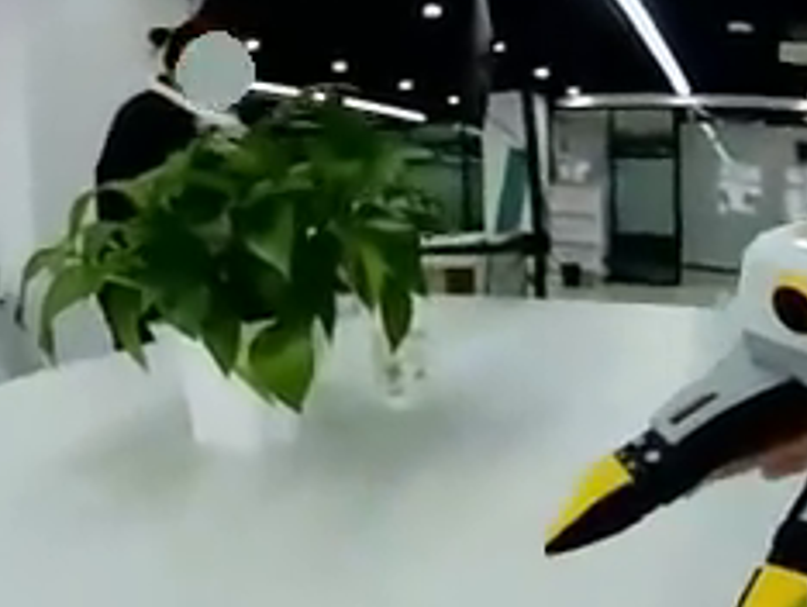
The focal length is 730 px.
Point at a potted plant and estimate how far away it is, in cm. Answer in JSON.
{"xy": [236, 250], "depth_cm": 58.1}
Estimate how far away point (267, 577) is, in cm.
45.6
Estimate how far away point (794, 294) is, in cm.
23.2
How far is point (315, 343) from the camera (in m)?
0.61
